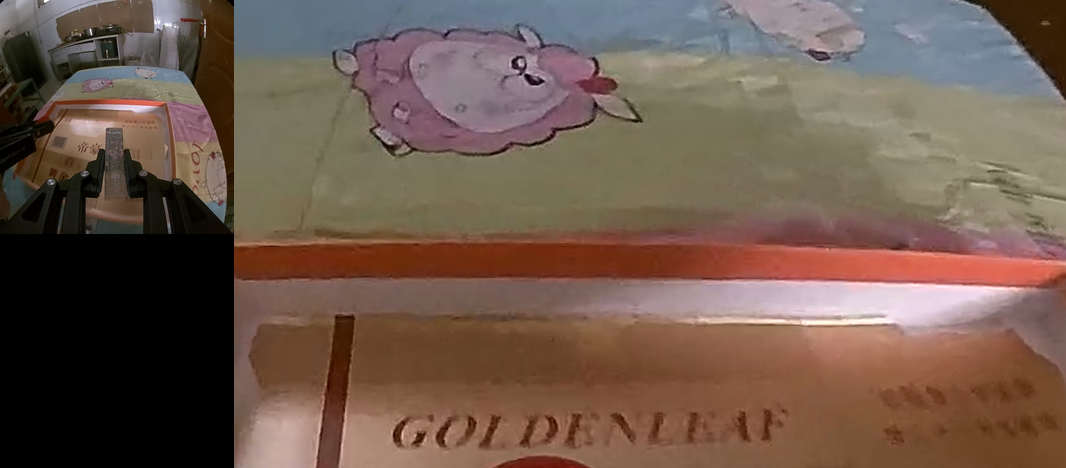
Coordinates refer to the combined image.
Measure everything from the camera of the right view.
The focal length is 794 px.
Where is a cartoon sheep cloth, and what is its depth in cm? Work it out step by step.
Position in the image: (583, 73)
Edges: (360, 91), (614, 91)
Apparent span = 614 - 360 = 254 px
Physical span: about 11.1 cm
Distance from the camera = focal length * physical span / apparent span = 794 * 11.1 / 254 = 34.7 cm
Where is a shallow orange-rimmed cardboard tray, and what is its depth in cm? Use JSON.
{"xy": [635, 258], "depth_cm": 23.1}
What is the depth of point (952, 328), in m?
0.257
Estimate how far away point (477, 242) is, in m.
0.221
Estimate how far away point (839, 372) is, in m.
0.242
